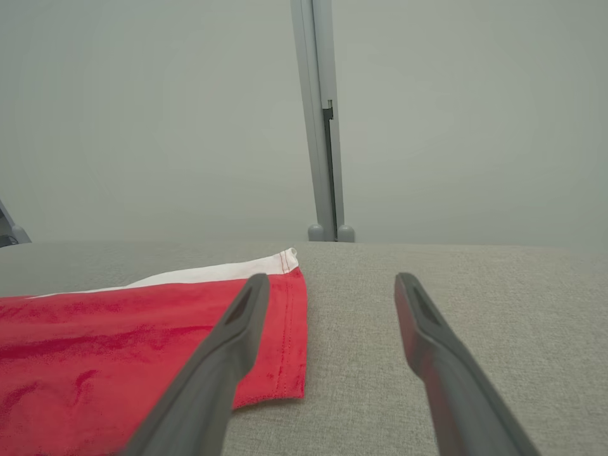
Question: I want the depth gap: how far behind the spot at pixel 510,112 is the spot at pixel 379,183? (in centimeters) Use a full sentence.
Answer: Taking the spot at pixel 510,112 as the reference, the spot at pixel 379,183 is farther away by 12.6 centimeters.

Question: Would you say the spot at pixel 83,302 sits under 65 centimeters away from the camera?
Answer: Yes.

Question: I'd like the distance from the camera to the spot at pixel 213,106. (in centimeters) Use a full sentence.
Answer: Measured from the camera, the spot at pixel 213,106 is 69.7 centimeters away.

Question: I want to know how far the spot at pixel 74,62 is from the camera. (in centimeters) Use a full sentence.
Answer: The camera sees the spot at pixel 74,62 at a depth of 73.8 centimeters.

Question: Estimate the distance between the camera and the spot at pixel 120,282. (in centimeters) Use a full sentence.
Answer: The photo places the spot at pixel 120,282 at a depth of 35.8 centimeters.

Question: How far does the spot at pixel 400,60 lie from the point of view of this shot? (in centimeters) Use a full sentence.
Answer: The spot at pixel 400,60 lies at roughly 56.2 centimeters from the camera.

